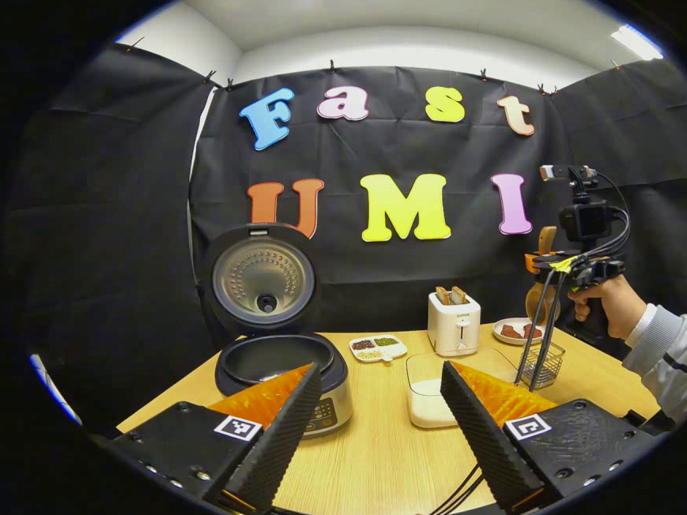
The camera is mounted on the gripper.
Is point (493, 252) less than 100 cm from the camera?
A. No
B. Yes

B

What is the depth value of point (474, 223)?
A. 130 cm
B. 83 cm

B

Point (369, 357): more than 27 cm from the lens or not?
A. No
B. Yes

B

